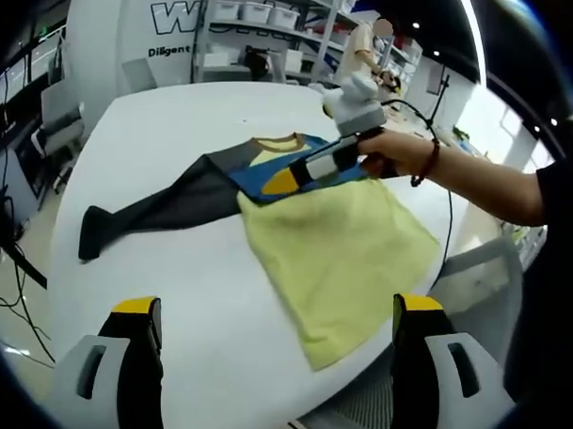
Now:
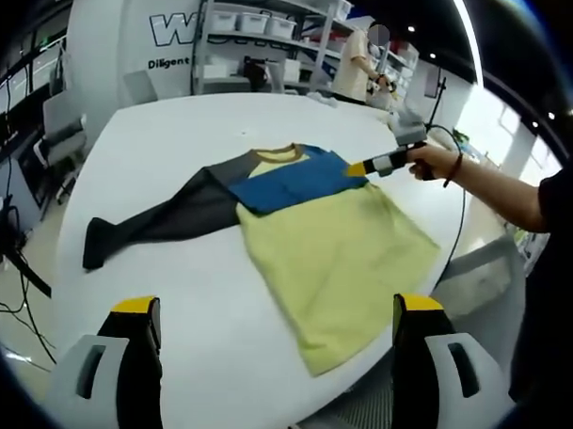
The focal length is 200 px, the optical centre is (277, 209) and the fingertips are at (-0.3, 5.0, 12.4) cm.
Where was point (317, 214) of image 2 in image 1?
[319, 204]
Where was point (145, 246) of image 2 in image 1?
[143, 236]
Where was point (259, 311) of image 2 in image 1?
[259, 303]
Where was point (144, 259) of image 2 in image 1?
[142, 248]
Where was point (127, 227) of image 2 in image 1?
[125, 215]
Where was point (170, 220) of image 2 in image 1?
[171, 208]
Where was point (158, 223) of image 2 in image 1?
[158, 210]
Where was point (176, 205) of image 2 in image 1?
[176, 193]
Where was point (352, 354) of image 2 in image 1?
[353, 348]
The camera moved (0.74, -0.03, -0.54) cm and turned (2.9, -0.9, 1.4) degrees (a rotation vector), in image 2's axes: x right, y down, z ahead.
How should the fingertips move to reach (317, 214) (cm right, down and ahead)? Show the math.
In image 1: (319, 204)
Lens distortion: small
Corrected for the turn = (319, 204) rotated by (-2.9, 0.9, -1.4) degrees = (322, 213)
Disparity in x = 322 − 317 = 5 px, too small to triangulate
Depth by eye ≈ 33.5 cm
Right of the camera ≈ 6.8 cm
Down from the camera ≈ 0.7 cm
Offset = (right, down, depth) − fingertips = (6.8, 0.7, 33.5) − (-0.3, 5.0, 12.4) = (7.1, -4.3, 21.1) cm
Between the fingers? no
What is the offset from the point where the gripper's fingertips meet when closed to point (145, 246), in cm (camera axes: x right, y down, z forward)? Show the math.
In image 1: (143, 236)
Lens distortion: too large to triangulate
Depth by eye ≈ 23.3 cm
Right of the camera ≈ -18.5 cm
Down from the camera ≈ 5.2 cm
Offset = (right, down, depth) − fingertips = (-18.5, 5.2, 23.3) − (-0.3, 5.0, 12.4) = (-18.2, 0.2, 10.9) cm
Between the fingers? no
